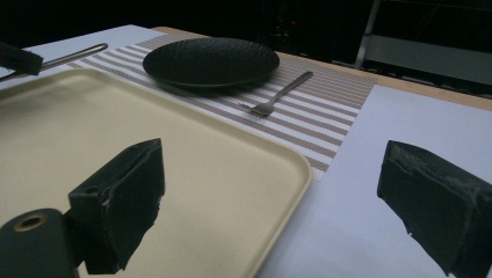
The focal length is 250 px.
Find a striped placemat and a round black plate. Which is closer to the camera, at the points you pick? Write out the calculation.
Striped placemat: at (308, 124), depth ≈ 29.2 cm
Round black plate: at (207, 61), depth ≈ 41.9 cm
Compare the depths: 29.2 < 41.9
Closer to the camera: striped placemat
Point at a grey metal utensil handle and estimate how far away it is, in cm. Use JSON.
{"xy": [308, 74], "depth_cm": 39.7}
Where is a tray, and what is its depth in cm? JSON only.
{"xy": [77, 114], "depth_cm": 29.3}
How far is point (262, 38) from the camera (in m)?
1.616
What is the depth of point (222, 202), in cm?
19.9
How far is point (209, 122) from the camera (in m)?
0.275
